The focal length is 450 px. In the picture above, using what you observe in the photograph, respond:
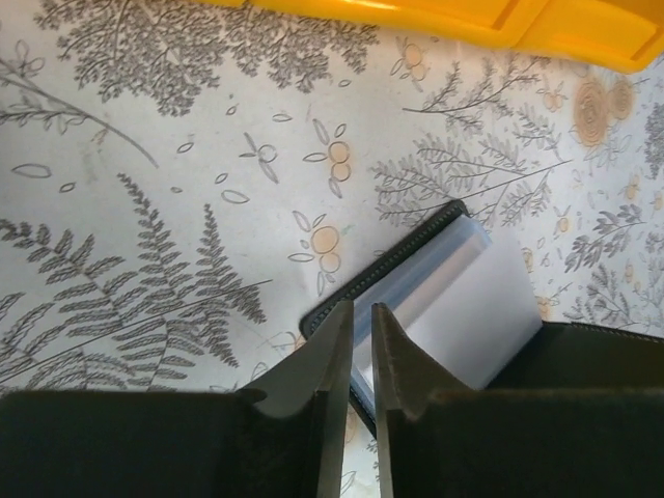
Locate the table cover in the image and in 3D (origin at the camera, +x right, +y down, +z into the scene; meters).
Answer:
(135, 155), at (-0.063, -0.030, 0.150)

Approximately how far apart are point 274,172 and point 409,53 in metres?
0.09

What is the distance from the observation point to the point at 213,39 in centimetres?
15.9

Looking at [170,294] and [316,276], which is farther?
[316,276]

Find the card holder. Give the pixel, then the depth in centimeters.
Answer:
[383,268], 20.1 centimeters

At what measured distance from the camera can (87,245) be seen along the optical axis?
146 mm

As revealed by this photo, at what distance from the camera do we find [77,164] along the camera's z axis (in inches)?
5.61

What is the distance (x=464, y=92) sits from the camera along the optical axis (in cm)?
22.1

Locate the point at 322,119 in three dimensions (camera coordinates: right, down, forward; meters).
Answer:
(-0.004, -0.053, 0.183)

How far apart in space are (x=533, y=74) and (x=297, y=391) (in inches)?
9.62

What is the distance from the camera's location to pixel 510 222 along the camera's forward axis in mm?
247

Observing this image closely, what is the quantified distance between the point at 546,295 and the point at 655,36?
0.520ft

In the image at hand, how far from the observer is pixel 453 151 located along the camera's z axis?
221mm

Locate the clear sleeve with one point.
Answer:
[414, 280]

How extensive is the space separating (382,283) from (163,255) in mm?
91

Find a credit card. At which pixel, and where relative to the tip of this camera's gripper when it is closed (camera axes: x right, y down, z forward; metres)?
(472, 311), offset (0.057, 0.010, 0.060)

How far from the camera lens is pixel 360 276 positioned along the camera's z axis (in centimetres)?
19.7

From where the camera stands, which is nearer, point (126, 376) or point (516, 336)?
point (126, 376)

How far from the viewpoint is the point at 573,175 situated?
0.904 feet

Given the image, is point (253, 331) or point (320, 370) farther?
point (253, 331)

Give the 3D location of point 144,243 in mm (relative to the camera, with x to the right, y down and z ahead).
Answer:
(-62, -2, 154)
